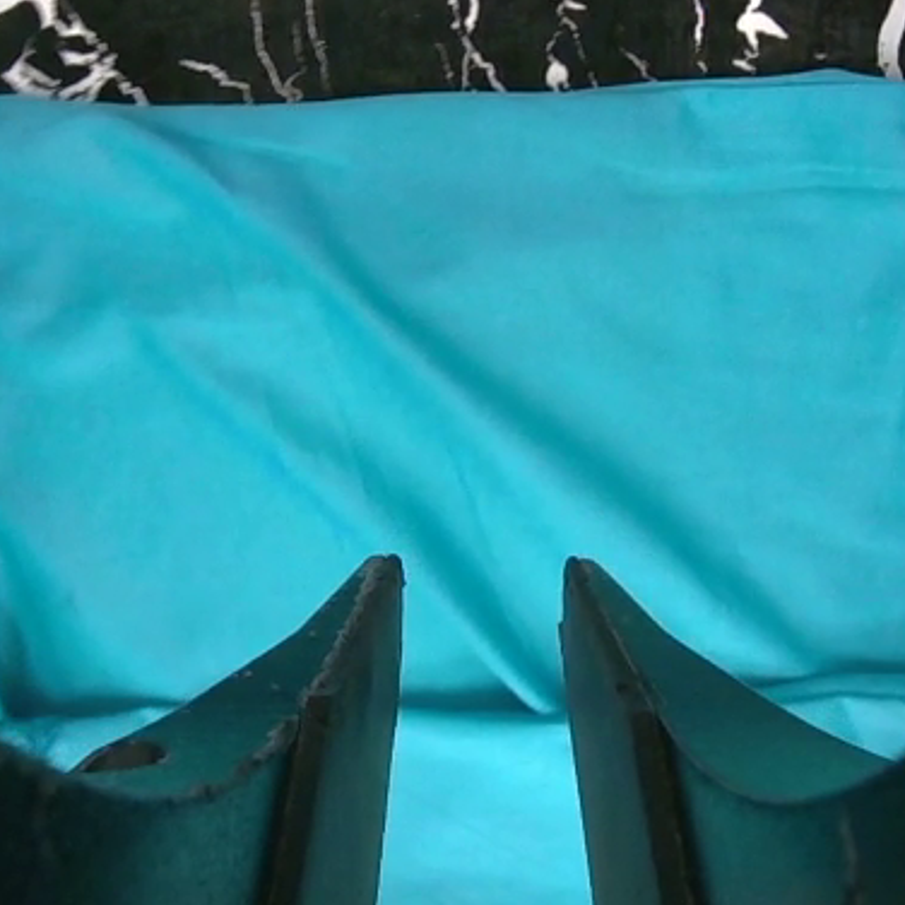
**If you stood in front of the camera looking at it, would the teal fabric located at (80, 386) be on your right?**
yes

**Turning the image 90 degrees counterclockwise, in which half would the teal fabric located at (80, 386) land, bottom or top?**
bottom

